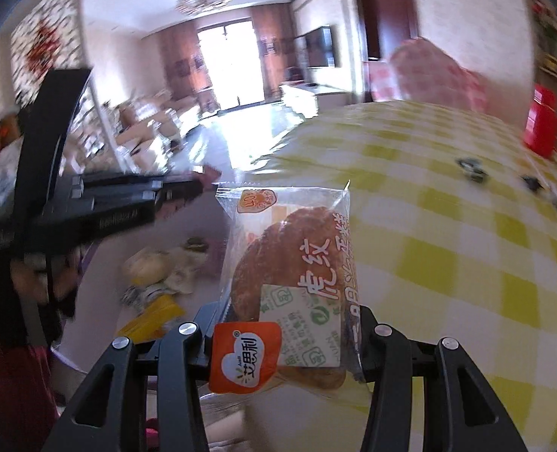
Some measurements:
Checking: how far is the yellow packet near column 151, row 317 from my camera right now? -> 276 mm
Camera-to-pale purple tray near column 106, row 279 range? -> 323 mm
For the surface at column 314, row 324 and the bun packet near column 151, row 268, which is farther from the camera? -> the bun packet near column 151, row 268
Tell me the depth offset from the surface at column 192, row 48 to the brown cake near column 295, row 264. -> -3526 mm
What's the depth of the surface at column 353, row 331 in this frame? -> 75 mm
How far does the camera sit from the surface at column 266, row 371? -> 66 mm
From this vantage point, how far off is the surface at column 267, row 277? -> 87 mm
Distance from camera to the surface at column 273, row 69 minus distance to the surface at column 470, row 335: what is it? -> 4182 mm
